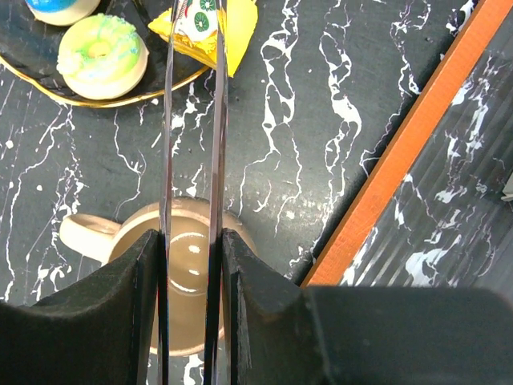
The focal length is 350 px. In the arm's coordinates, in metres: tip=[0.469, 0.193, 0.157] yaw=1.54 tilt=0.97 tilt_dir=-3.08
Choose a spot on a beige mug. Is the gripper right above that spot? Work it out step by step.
Beige mug: at (100, 238)
Going straight down, the gripper lands at: (217, 232)
Error right in the image ≈ -0.067 m
Error up in the image ≈ -0.003 m
Image right, in the arm's axes = (cos(yaw), sin(yaw)) = (cos(1.54), sin(1.54)) = (0.031, 1.000)
Image up, in the arm's axes = (-sin(yaw), cos(yaw)) = (-1.000, 0.031)
Move = error right * image right + error up * image up = -0.067 * (0.031, 1.000) + (-0.003) * (-1.000, 0.031) = (0.001, -0.067) m
Goal = tip + move = (0.469, 0.193) + (0.001, -0.067) = (0.470, 0.126) m
Distance to move = sqrt(0.001^2 + (-0.067)^2) = 0.067 m
Lined up (within 0.02 m)? 0.067 >= 0.02, so no
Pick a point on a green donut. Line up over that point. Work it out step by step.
Green donut: at (100, 48)
Going straight down, the gripper lands at: (217, 232)
Error right in the image ≈ -0.083 m
Error up in the image ≈ 0.138 m
Image right, in the arm's axes = (cos(yaw), sin(yaw)) = (cos(1.54), sin(1.54)) = (0.031, 1.000)
Image up, in the arm's axes = (-sin(yaw), cos(yaw)) = (-1.000, 0.031)
Move = error right * image right + error up * image up = -0.083 * (0.031, 1.000) + 0.138 * (-1.000, 0.031) = (-0.141, -0.079) m
Goal = tip + move = (0.469, 0.193) + (-0.141, -0.079) = (0.328, 0.114) m
Distance to move = sqrt((-0.141)^2 + (-0.079)^2) = 0.162 m
Lined up before the move (within 0.02 m)? 0.162 >= 0.02, so no
